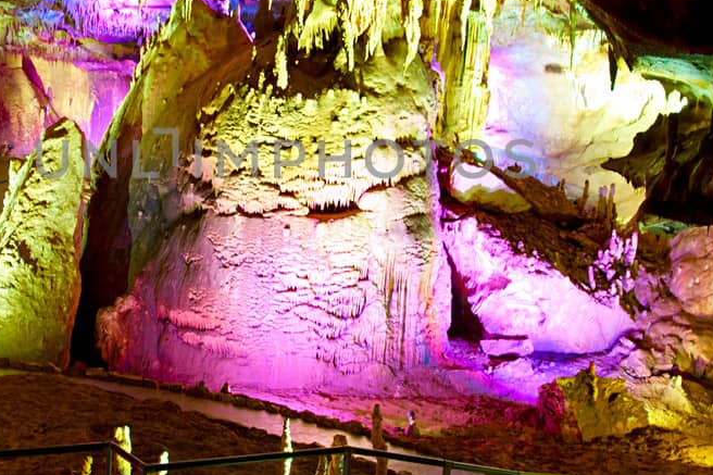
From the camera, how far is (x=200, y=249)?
1395 centimetres

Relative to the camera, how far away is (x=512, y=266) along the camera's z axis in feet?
52.7

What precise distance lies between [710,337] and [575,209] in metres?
2.98

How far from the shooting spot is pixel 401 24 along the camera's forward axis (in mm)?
14072

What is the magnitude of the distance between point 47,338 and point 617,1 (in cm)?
884

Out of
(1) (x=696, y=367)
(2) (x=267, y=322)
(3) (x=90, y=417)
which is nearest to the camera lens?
(3) (x=90, y=417)

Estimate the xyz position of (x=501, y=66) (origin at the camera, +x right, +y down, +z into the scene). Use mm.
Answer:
(2441, -2914, 17159)

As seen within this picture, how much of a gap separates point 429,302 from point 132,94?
579cm

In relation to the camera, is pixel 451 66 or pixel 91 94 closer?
pixel 451 66

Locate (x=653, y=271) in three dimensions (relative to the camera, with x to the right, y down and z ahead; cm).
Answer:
(479, 51, 1687)

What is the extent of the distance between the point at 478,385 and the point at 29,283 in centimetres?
649

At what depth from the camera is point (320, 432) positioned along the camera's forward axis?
11.8 metres

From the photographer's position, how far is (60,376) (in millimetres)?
12919

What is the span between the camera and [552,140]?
17.6m

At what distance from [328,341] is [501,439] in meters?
2.76

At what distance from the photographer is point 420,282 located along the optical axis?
1453 cm

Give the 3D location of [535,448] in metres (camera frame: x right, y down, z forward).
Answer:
(2.09, 2.47, 12.40)

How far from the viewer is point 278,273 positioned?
13.9 meters

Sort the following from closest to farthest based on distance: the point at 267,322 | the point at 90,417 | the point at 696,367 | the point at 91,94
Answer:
the point at 90,417
the point at 267,322
the point at 696,367
the point at 91,94

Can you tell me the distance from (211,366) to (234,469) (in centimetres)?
351

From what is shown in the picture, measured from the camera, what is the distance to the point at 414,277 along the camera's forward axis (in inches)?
569

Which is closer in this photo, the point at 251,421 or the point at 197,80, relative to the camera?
the point at 251,421
